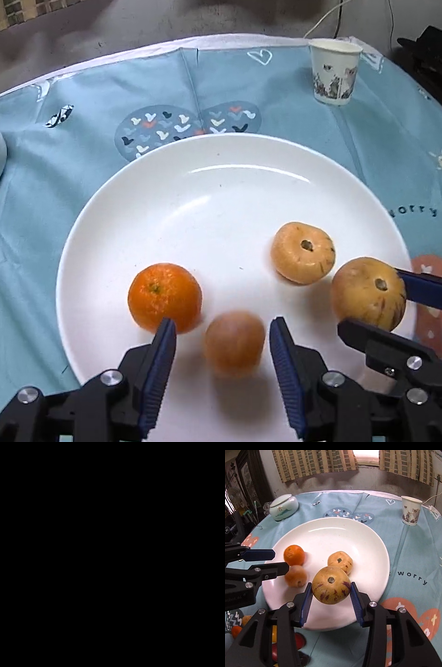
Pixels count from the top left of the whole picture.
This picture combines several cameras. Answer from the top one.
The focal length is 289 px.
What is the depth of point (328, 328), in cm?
19.0
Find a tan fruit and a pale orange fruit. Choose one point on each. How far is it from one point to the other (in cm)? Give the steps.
Tan fruit: pixel (303, 252), depth: about 18.7 cm
Pale orange fruit: pixel (234, 343), depth: about 14.5 cm
Difference in the image plane: about 6.7 cm
Depth difference = 18.7 - 14.5 = 4.2 cm
Distance = sqrt(difference in the image plane^2 + depth difference^2) = sqrt(6.7^2 + 4.2^2) = 7.9 cm
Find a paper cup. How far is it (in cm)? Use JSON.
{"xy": [335, 71], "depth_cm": 28.9}
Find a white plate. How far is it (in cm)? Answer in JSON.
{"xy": [223, 178], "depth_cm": 24.6}
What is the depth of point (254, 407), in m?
0.16
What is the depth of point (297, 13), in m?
0.73
